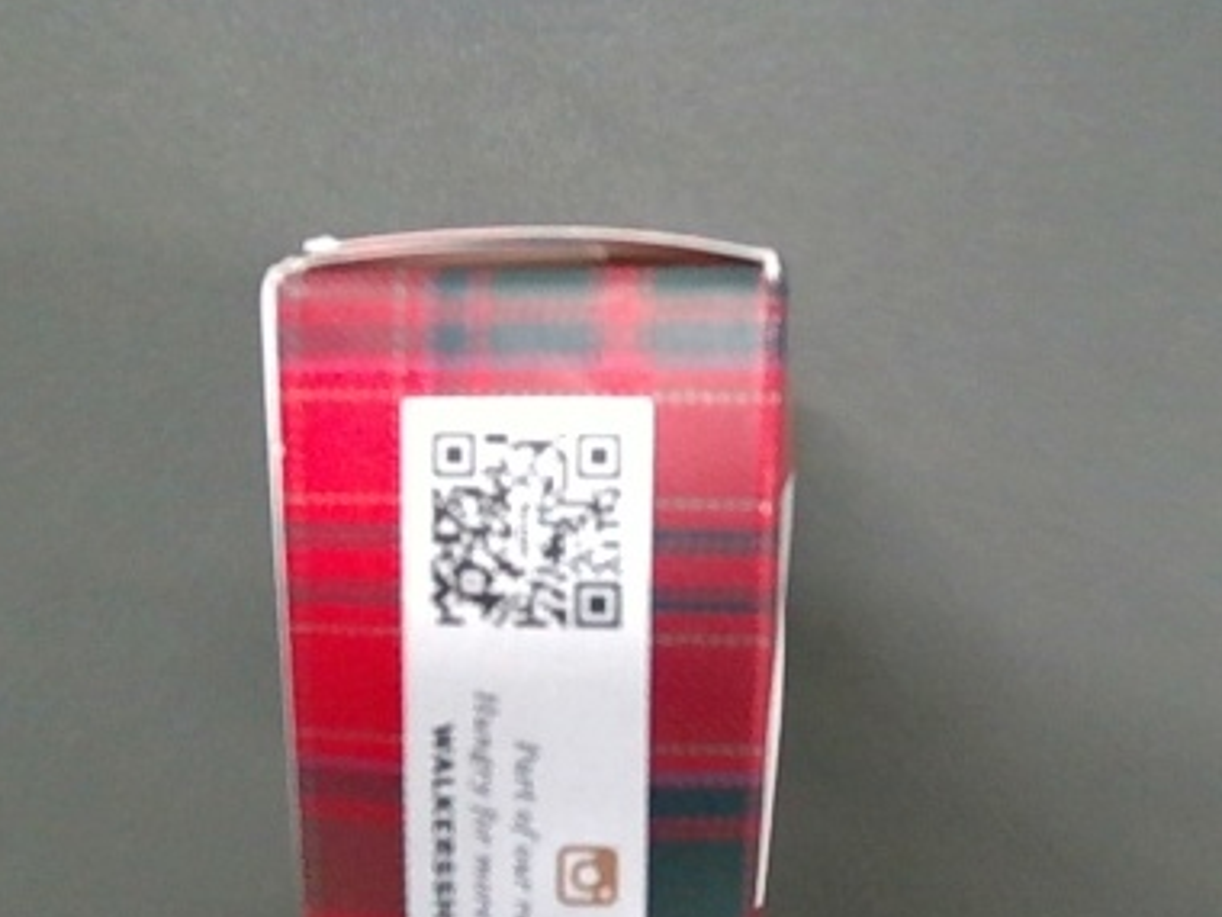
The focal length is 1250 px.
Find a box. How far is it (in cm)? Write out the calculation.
Location: (528, 802)
Edge pixels: (297, 791), (772, 779)
Size in the image = sqrt((772 - 297)^2 + (791 - 779)^2) = 475 px
Actual size: about 3.9 cm
Distance from the camera = focal length * actual size / size in the image = 1250 * 3.9 / 475 = 10.3 cm
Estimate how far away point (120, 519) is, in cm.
22.7
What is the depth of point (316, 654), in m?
0.099
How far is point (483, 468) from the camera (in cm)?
9.4
